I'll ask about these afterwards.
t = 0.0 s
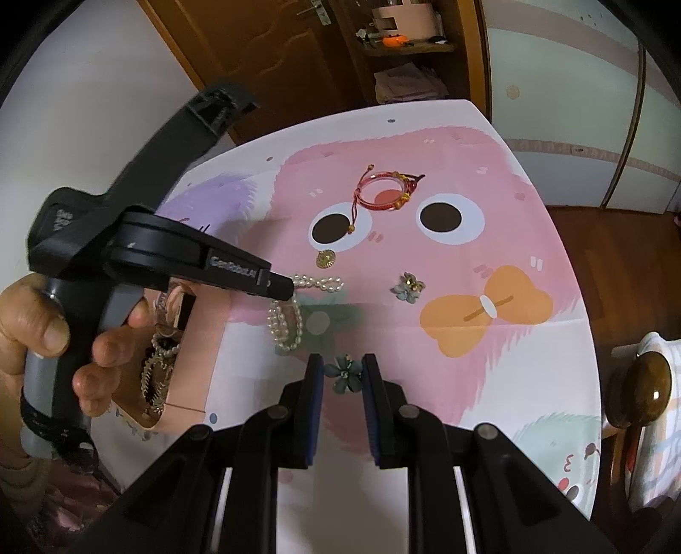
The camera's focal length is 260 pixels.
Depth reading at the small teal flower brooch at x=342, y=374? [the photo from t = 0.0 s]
12.4cm
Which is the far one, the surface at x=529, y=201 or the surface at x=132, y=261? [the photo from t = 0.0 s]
the surface at x=529, y=201
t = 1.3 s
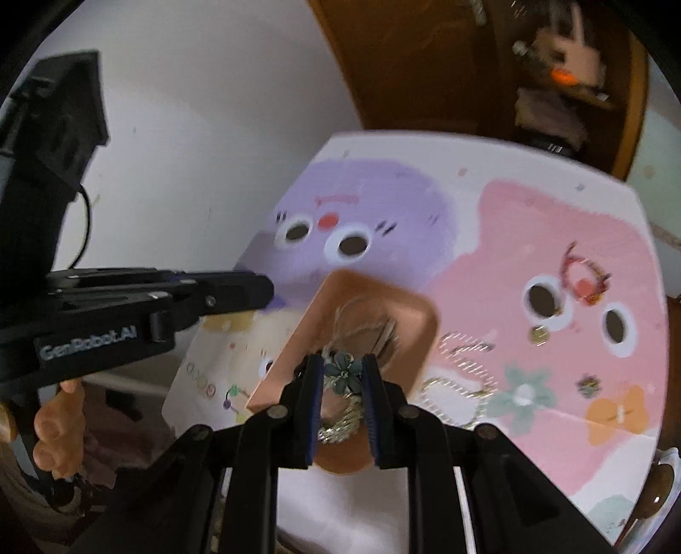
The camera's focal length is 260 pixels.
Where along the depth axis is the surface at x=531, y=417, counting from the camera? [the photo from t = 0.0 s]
13.1cm
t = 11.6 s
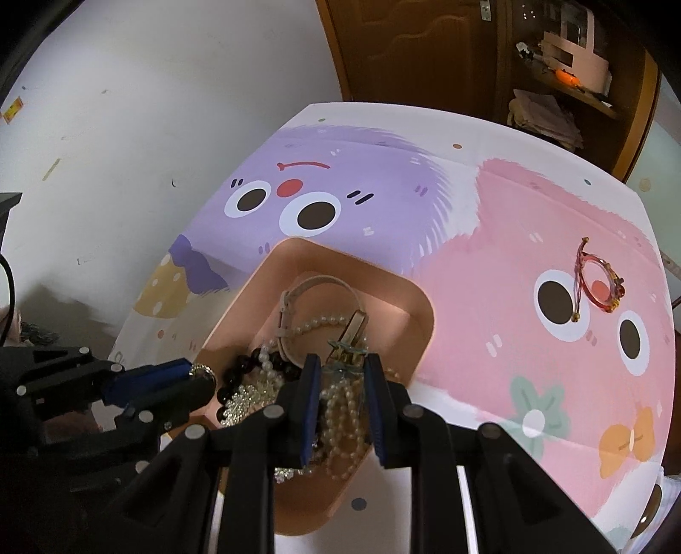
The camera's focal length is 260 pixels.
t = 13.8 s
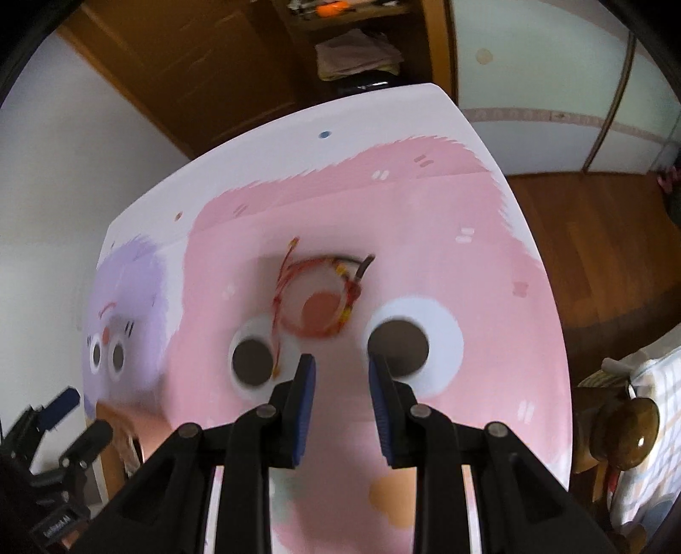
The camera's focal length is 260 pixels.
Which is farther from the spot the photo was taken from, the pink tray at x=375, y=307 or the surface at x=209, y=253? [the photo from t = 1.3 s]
the surface at x=209, y=253
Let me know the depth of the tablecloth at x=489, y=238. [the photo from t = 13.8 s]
17.1cm
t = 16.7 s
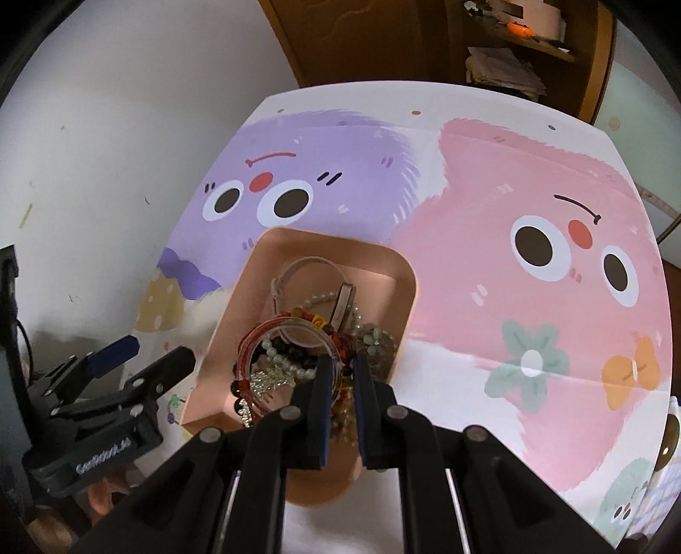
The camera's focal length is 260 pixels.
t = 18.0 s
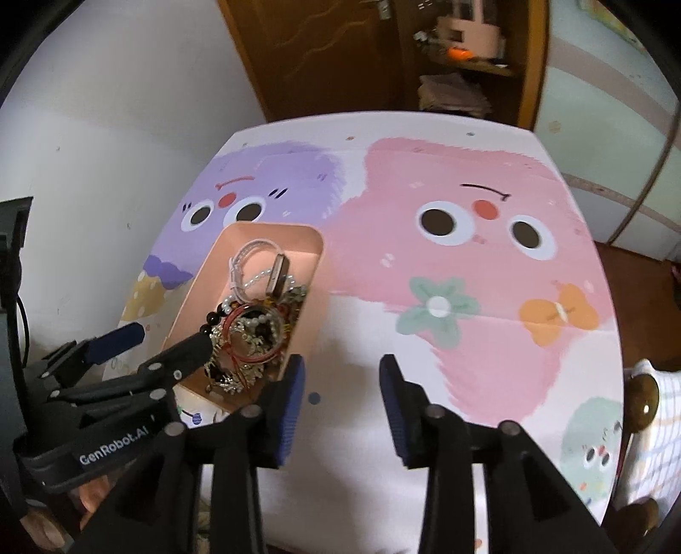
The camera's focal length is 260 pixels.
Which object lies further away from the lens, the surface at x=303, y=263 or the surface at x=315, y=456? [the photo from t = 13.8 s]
the surface at x=303, y=263
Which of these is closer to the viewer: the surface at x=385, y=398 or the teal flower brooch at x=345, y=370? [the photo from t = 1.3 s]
the surface at x=385, y=398
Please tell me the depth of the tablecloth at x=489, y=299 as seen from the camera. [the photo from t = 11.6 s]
18.6cm
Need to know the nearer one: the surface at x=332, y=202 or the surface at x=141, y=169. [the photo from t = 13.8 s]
the surface at x=332, y=202
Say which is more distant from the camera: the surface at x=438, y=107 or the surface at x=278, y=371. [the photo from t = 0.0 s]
the surface at x=438, y=107
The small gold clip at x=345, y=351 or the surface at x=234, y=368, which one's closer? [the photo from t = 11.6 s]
the small gold clip at x=345, y=351
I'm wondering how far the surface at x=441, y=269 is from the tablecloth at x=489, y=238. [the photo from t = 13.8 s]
4.8cm
